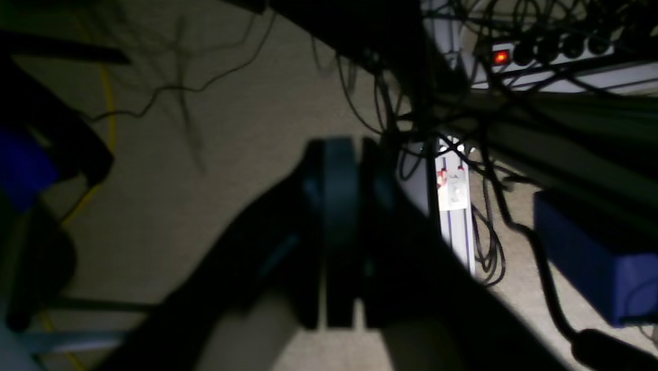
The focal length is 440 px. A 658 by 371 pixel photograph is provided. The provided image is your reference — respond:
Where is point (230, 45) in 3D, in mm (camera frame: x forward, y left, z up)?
(861, 187, 265)

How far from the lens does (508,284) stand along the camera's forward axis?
2.944 ft

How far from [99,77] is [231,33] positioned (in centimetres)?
28.0

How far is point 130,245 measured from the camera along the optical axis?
37.59 inches

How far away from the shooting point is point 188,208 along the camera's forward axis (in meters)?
0.924

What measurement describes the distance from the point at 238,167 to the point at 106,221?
317mm

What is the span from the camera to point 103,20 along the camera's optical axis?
0.875 m

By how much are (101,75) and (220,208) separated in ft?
1.144

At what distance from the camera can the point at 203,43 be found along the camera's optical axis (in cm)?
86.7

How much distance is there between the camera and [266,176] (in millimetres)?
890

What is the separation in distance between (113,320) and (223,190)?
1.335ft

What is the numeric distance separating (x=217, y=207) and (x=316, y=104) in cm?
29.4

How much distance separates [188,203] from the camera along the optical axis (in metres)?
0.923

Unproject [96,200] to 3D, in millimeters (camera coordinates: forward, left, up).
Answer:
(944, 490, -33)

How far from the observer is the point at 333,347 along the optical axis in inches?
35.90

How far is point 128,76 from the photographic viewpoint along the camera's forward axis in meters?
0.891

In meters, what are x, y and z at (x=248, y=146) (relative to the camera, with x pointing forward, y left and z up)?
(0.885, 0.159, 0.076)

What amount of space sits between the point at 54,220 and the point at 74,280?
0.140 metres
